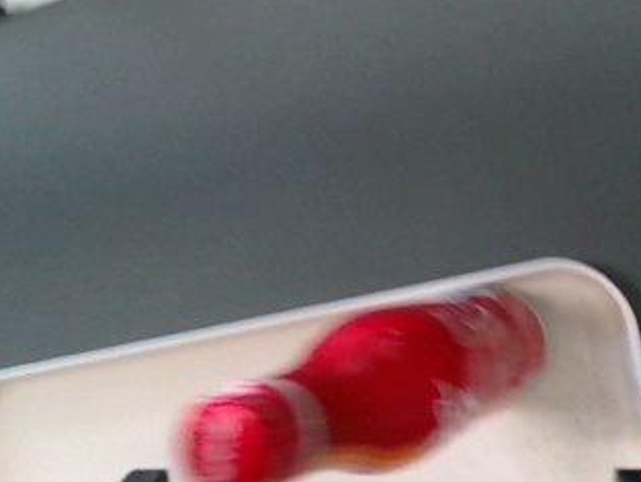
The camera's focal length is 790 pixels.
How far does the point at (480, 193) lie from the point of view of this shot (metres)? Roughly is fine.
0.36 metres.
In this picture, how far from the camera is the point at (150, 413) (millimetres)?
427 millimetres.
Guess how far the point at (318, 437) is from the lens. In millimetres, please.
192 millimetres.
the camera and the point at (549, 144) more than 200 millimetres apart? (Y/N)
Y.
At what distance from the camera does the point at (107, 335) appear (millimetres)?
445 millimetres.
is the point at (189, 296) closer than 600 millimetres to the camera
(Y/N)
Y.
